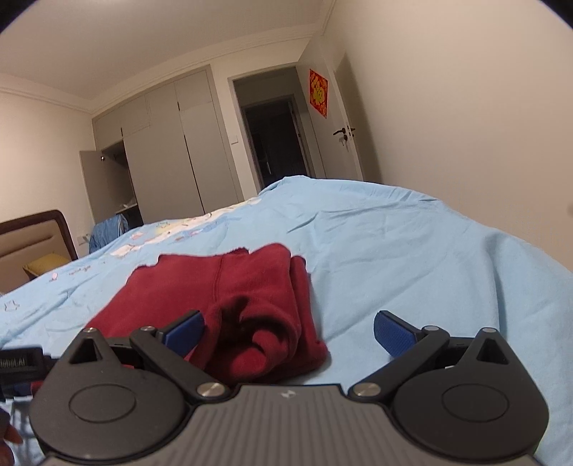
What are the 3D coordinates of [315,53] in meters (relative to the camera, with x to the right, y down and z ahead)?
(0.230, -1.810, 2.023)

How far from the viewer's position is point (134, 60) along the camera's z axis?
206.1cm

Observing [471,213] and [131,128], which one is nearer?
[471,213]

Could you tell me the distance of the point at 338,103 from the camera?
80.52 inches

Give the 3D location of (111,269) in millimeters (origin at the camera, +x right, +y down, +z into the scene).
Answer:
(-554, 69, 687)

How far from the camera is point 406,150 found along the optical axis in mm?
1891

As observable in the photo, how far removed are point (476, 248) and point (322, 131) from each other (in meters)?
2.710

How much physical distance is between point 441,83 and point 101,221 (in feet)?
11.559

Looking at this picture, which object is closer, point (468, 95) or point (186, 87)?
point (468, 95)

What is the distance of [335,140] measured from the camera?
2.374 m

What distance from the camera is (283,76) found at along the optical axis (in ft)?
10.340

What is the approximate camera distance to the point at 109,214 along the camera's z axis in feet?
9.073

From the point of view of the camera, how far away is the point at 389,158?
219.0 cm

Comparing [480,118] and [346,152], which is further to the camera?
[346,152]

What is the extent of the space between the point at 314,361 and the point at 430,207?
364mm

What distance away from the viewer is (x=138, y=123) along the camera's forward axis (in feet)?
8.490

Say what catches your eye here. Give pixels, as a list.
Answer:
- garment (229, 287)

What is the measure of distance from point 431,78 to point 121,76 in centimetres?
327.5
